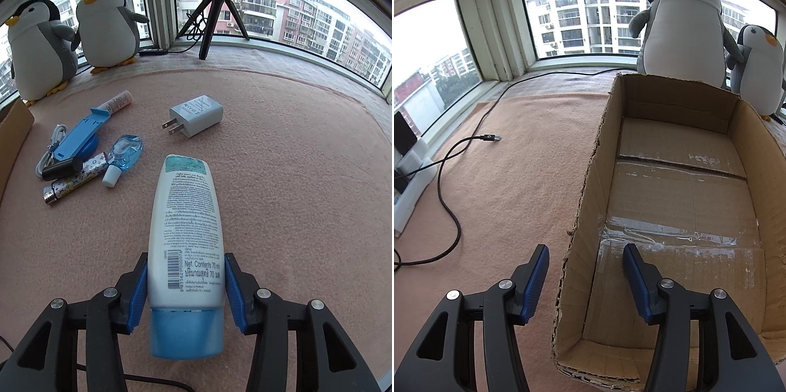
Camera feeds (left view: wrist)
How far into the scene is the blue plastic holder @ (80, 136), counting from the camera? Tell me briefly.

The depth is 17.1cm.

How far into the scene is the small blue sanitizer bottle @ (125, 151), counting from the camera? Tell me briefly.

The depth is 16.1cm.

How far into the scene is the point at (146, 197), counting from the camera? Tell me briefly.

The depth is 15.6cm.

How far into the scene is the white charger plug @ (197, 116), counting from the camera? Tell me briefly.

The depth is 17.1cm.

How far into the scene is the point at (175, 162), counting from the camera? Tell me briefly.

The depth is 13.1cm.

